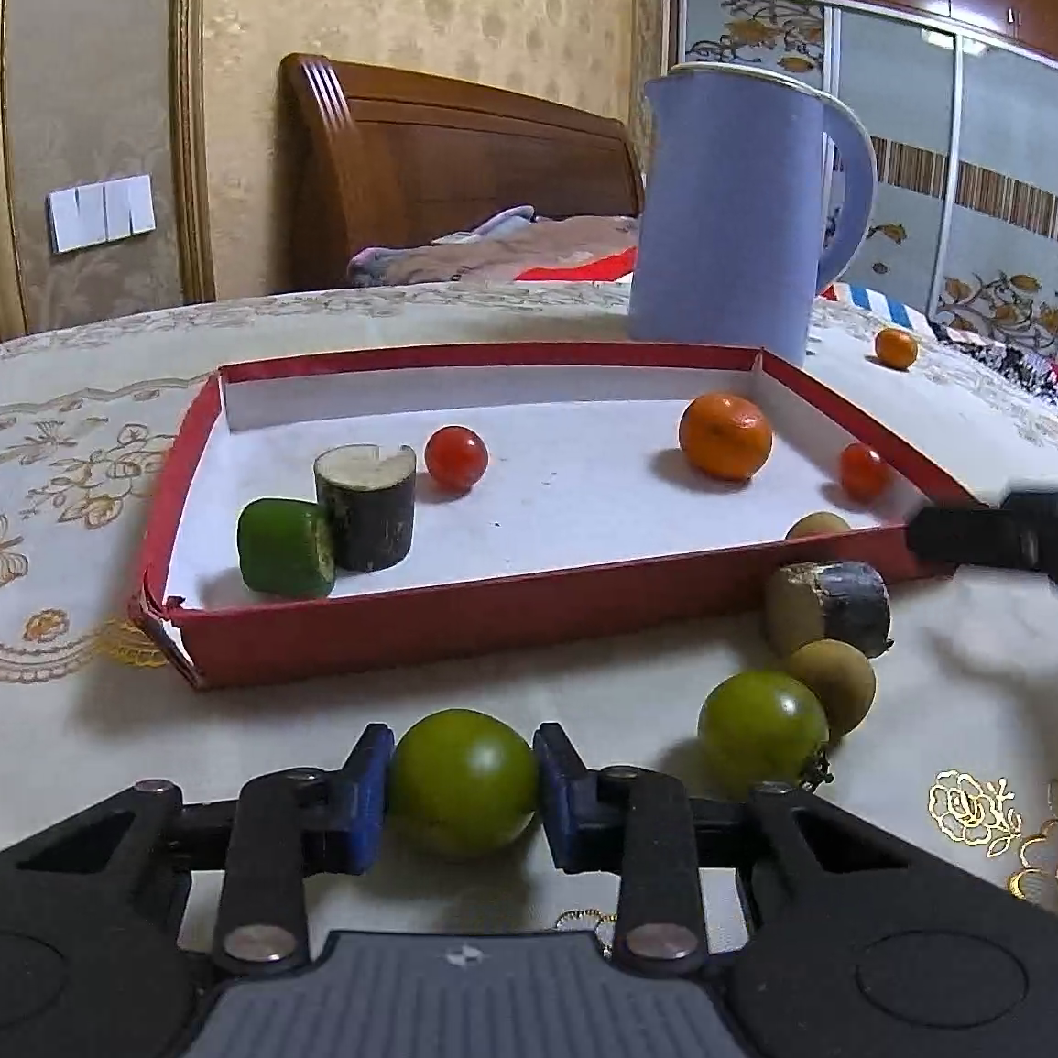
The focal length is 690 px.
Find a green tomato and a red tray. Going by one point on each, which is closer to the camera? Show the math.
Green tomato: pixel (463, 779), depth ≈ 12.9 cm
Red tray: pixel (470, 609), depth ≈ 18.8 cm
Depths: 12.9 < 18.8
Closer to the camera: green tomato
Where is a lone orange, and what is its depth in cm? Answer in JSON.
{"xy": [896, 348], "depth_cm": 52.2}
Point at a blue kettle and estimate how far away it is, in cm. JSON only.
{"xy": [736, 215], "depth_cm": 41.3}
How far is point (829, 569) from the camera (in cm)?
19.6
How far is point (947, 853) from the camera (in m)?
0.14
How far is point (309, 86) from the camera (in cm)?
98.8
